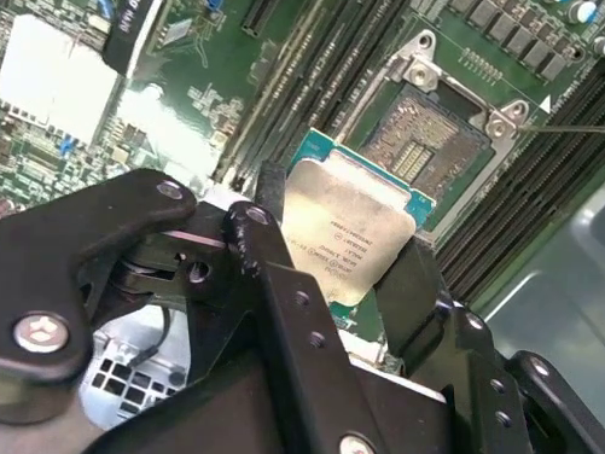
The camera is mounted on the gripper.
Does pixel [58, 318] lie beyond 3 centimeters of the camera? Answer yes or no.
yes
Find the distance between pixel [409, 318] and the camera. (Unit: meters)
0.131 meters
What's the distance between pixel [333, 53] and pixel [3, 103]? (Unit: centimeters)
15.5 centimeters
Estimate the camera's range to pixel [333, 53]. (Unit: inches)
8.4 inches
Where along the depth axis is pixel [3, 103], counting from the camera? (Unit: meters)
0.226 meters
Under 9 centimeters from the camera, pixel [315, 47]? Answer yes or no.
no
